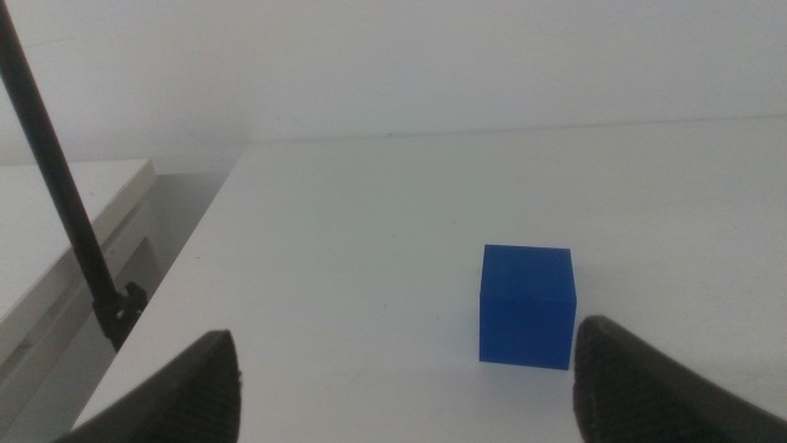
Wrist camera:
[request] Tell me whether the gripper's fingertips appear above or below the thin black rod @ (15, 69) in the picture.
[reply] below
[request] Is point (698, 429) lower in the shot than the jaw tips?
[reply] yes
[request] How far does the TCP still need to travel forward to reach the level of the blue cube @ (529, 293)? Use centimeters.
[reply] about 16.8 cm
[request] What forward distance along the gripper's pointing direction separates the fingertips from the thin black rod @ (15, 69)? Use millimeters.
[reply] about 296 mm
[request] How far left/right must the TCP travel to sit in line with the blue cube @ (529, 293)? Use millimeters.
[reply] right by 70 mm
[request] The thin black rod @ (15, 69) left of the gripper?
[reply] yes
